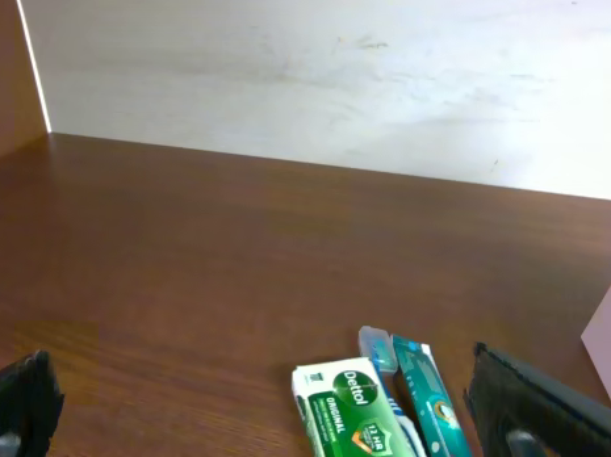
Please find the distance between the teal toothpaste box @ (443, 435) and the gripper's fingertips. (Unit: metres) Roughly 0.204 metres.
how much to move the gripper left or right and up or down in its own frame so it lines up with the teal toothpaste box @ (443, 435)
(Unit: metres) 0.102 metres right, then 0.148 metres down.
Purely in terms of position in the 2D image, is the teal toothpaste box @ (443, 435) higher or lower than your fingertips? Lower.
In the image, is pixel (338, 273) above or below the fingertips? Above.
